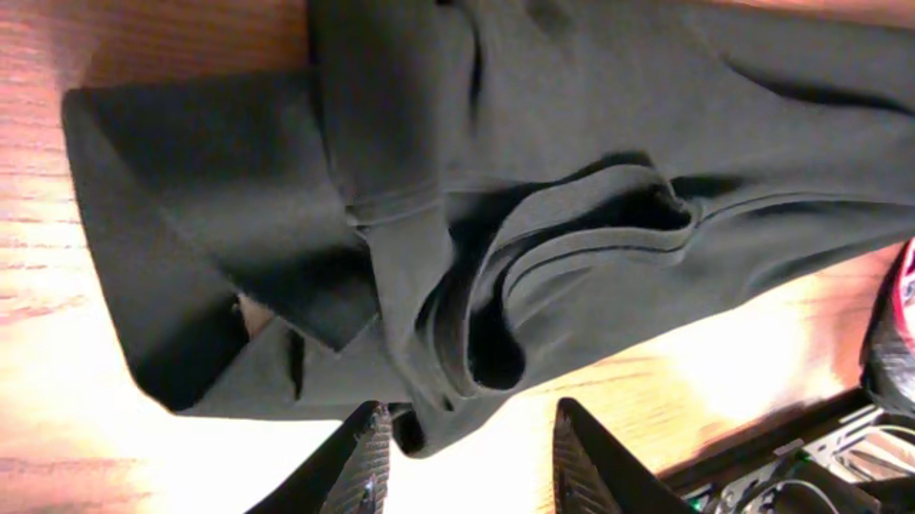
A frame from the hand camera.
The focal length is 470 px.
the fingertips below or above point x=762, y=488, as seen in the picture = above
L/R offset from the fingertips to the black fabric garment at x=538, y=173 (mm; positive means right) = 34
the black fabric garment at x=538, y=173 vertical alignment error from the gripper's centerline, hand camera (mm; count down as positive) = -17
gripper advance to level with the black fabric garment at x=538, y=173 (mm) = 123
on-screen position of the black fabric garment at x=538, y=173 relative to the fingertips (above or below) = above
